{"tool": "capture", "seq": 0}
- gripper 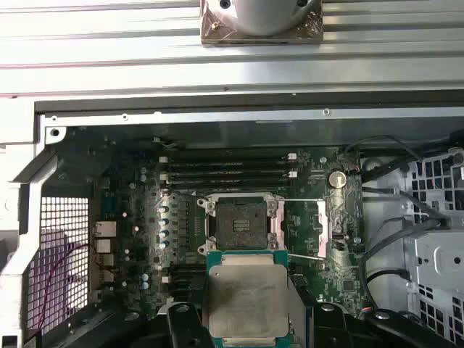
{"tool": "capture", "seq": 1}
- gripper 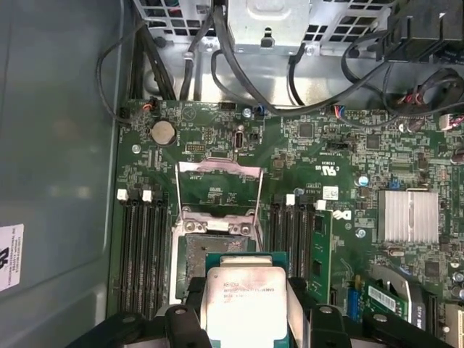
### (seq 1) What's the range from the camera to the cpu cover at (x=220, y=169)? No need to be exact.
The cpu cover at (x=220, y=169) lies at roughly 25 cm from the camera.

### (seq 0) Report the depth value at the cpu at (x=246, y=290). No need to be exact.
The photo places the cpu at (x=246, y=290) at a depth of 16 cm.

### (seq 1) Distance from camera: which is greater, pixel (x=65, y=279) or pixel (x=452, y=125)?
Checking pixel (x=65, y=279) against pixel (x=452, y=125), the farther from the camera turns out to be pixel (x=452, y=125).

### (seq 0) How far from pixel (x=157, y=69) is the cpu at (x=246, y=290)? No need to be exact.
Pixel (x=157, y=69) lies at a distance from the cpu at (x=246, y=290) of about 32 cm.

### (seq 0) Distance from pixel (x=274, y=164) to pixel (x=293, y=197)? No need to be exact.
The estimated distance from pixel (x=274, y=164) to pixel (x=293, y=197) is 4 cm.

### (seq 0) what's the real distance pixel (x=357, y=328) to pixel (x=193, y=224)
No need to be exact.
The straight-line distance between pixel (x=357, y=328) and pixel (x=193, y=224) is 25 cm.

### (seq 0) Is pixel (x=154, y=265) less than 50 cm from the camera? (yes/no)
yes

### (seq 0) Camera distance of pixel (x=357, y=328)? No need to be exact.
Pixel (x=357, y=328) sits 11 cm from the camera.

